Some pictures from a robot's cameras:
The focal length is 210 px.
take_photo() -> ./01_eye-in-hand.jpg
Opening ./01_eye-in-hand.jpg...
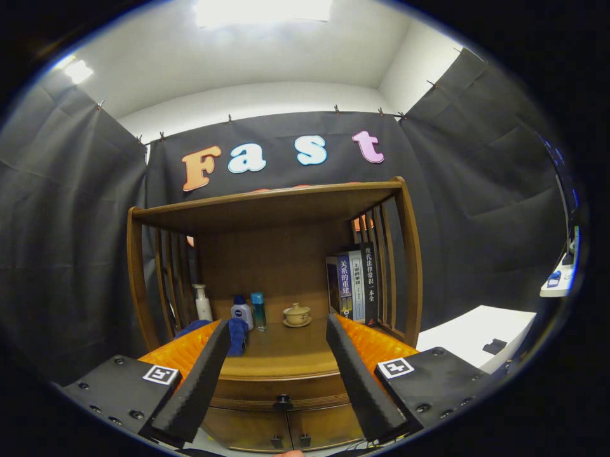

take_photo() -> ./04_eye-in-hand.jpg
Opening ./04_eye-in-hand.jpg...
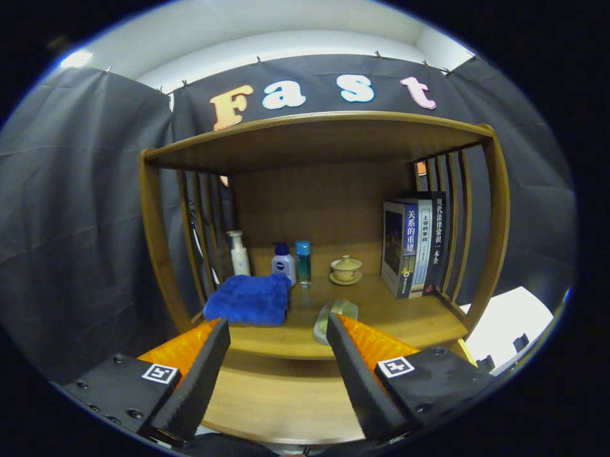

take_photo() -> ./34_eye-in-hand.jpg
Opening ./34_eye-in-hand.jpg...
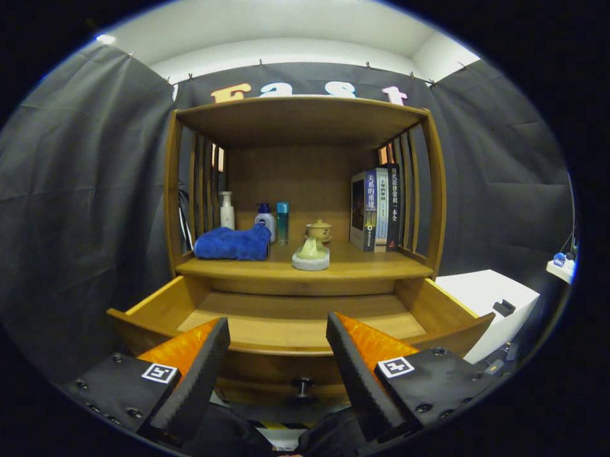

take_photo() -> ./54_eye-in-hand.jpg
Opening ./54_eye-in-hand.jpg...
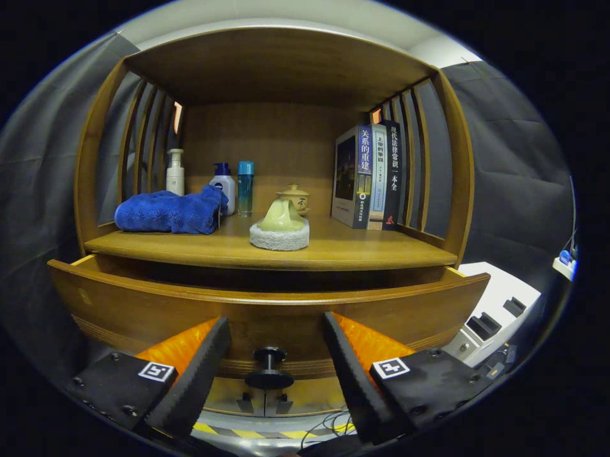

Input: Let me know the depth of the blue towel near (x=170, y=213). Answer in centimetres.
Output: 25.1
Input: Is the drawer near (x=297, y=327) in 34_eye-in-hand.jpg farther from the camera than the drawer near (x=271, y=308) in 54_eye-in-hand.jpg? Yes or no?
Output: yes
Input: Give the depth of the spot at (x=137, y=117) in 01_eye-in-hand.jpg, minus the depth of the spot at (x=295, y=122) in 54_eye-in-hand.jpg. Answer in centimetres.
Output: 73.7
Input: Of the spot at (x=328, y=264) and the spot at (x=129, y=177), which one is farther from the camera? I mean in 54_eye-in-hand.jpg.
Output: spot at (x=129, y=177)
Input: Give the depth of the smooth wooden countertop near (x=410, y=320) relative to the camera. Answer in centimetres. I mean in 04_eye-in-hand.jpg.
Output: 32.9
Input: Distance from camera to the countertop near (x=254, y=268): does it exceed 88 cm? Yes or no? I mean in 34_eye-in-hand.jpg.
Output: no
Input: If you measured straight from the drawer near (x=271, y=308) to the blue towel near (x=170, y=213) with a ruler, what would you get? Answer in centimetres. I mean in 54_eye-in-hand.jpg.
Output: 22.5
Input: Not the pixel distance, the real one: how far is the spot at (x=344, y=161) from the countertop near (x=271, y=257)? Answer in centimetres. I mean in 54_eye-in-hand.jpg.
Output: 34.4
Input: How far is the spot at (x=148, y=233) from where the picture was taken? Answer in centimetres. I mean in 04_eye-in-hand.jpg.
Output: 25.7
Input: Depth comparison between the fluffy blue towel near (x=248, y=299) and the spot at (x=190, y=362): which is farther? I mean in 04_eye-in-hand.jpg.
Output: fluffy blue towel near (x=248, y=299)
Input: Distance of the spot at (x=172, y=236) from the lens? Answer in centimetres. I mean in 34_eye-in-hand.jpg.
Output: 35.6
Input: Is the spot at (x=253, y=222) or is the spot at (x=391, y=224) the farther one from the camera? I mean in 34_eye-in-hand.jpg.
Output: spot at (x=253, y=222)
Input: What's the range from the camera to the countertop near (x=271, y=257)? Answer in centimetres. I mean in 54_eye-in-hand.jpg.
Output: 21.4
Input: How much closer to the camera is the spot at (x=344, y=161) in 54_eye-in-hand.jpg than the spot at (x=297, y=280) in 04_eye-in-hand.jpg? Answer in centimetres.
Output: 14.0
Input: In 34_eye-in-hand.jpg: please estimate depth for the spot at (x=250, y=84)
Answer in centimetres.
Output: 102.6
